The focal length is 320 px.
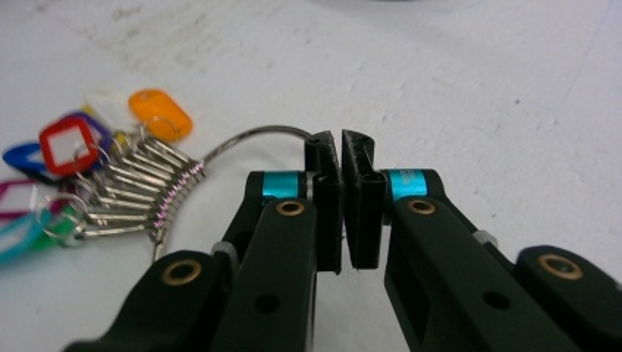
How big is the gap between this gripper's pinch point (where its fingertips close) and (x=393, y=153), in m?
0.06

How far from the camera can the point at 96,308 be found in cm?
12.5

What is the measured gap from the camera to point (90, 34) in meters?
0.23

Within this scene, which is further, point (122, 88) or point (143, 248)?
point (122, 88)

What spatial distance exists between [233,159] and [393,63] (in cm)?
11.2

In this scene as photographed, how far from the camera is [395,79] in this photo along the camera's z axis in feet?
0.61

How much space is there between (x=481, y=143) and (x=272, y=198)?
0.393 ft

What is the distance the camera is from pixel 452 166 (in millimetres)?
152

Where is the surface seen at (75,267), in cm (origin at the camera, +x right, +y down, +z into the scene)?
(-10.0, 3.9, 13.4)

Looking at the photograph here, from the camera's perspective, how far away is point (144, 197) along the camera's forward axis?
14.5cm

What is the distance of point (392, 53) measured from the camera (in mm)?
198

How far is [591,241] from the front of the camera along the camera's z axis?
0.13m

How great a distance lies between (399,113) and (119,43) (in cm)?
19.7

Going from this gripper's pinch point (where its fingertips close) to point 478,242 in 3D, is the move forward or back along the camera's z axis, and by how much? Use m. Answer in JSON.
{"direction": "back", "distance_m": 0.049}

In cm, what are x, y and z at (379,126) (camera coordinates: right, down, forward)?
(3.6, -2.5, 16.7)

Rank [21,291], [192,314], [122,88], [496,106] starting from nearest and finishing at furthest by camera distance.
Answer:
[192,314]
[21,291]
[496,106]
[122,88]

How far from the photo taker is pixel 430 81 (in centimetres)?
18.3

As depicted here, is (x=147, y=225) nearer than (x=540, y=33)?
Yes

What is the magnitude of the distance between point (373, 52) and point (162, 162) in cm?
14.0

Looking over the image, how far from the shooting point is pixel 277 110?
0.583ft

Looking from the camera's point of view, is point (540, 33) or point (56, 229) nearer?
point (56, 229)

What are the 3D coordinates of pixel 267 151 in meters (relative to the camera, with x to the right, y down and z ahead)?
(-0.022, -0.012, 0.162)

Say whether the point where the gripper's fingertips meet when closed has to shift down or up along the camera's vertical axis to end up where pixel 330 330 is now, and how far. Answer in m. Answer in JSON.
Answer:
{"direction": "down", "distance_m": 0.050}

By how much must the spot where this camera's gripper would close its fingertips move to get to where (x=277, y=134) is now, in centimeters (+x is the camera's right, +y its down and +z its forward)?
(-2.6, -2.8, 5.6)

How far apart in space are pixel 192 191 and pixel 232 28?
0.13 m

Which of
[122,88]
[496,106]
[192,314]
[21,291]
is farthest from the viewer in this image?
[122,88]

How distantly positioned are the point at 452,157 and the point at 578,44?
0.13 metres
